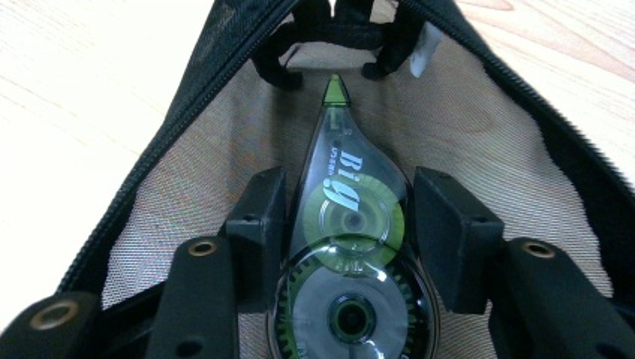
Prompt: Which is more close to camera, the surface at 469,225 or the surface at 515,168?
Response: The surface at 469,225

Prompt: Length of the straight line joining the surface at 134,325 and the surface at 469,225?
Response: Approx. 7.2 centimeters

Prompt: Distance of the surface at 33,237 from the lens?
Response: Approx. 14.1 centimeters

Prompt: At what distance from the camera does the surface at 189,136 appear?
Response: Approx. 15.0 centimeters

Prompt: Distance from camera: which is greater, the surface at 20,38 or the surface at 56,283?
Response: The surface at 20,38

